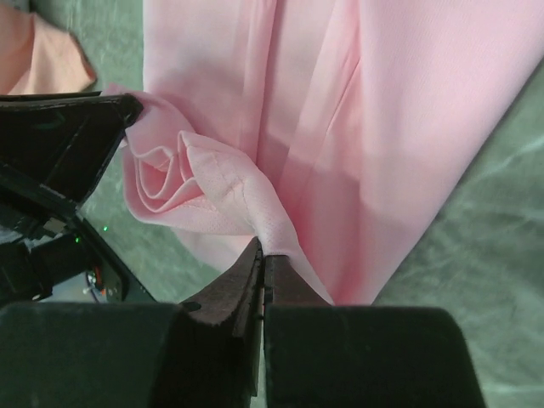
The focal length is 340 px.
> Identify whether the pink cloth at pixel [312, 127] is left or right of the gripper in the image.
I'm going with right.
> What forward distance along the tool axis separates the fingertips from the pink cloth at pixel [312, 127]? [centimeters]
I'd say 7.3cm.
